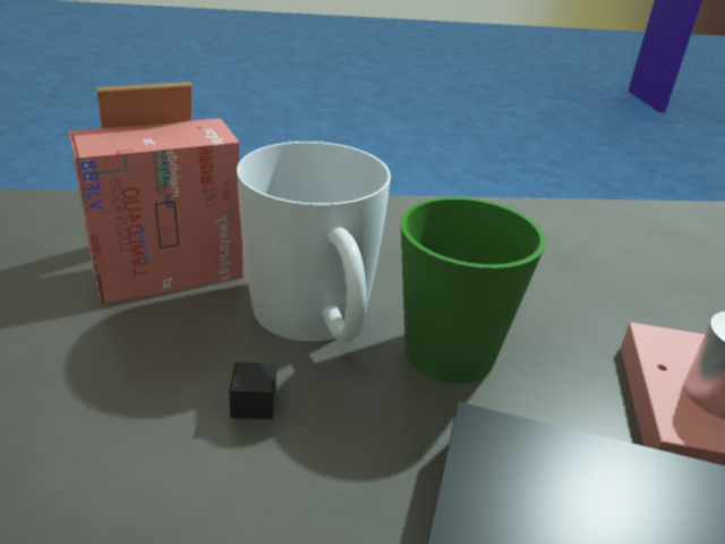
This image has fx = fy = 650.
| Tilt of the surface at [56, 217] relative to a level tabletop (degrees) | 0 deg |
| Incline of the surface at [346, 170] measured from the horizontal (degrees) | 88 deg |
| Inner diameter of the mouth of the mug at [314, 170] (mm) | 87 millimetres |
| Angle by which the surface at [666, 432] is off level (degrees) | 1 deg |
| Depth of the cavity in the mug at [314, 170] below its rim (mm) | 95 millimetres |
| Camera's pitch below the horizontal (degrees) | 32 deg |
